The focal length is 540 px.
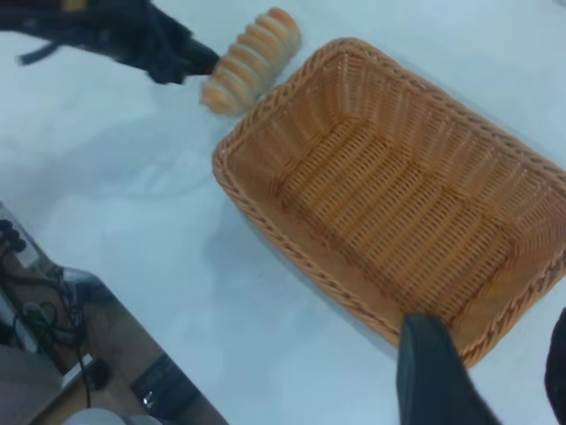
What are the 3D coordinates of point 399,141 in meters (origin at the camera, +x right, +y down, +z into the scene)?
(0.124, -0.077, 0.553)

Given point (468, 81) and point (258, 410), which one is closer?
point (258, 410)

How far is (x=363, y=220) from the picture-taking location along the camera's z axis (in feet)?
1.75

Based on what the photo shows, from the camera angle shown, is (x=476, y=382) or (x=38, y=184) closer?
(x=476, y=382)

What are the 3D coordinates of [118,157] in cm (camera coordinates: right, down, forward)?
(-18.5, -6.8, 62.3)

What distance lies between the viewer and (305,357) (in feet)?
1.66

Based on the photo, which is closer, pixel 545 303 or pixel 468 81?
pixel 545 303

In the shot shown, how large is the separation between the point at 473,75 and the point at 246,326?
0.36 metres

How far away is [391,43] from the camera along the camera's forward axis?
61.2 centimetres

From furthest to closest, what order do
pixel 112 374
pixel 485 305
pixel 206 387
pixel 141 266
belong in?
1. pixel 112 374
2. pixel 141 266
3. pixel 206 387
4. pixel 485 305

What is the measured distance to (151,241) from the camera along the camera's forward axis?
577mm

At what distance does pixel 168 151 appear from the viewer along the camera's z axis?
0.61m

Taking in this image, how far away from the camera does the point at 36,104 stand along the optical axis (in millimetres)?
672

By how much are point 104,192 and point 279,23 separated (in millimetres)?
269

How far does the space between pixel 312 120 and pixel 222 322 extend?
0.22 meters

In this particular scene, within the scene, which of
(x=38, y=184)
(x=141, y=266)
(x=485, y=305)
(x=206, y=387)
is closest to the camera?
(x=485, y=305)

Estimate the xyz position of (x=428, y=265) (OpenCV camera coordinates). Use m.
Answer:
(0.141, 0.046, 0.507)

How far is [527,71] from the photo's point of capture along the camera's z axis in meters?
0.57

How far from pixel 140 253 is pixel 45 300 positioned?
39.74 inches

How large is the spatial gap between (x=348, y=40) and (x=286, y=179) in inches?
5.89

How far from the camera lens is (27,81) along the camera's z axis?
2.257ft

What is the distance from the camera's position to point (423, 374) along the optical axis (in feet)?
0.32

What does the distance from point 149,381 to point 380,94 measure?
1.00m
